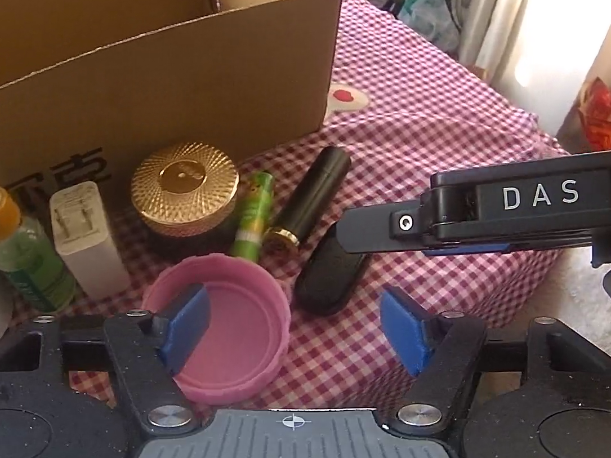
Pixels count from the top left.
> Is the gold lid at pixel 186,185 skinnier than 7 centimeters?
Yes.
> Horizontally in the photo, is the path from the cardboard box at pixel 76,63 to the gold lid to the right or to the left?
Right.
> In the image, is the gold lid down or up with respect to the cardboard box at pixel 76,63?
Down.
